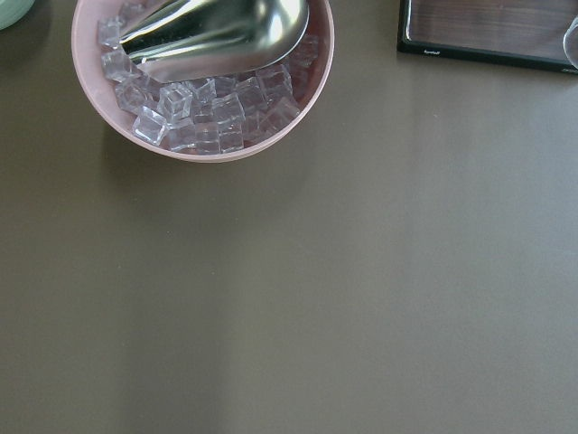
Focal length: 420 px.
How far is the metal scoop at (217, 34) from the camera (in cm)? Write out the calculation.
Physical size ≈ 14.9 cm
Edges: (122, 47), (307, 23)
Size in pixels = √((307 - 122)² + (47 - 23)²) = 187 px
Depth = focal length · physical size / size in pixels = 420 · 14.9 / 187 = 33.5 cm
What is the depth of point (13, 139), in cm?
39.6
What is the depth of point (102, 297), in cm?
38.1
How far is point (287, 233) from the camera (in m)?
0.40
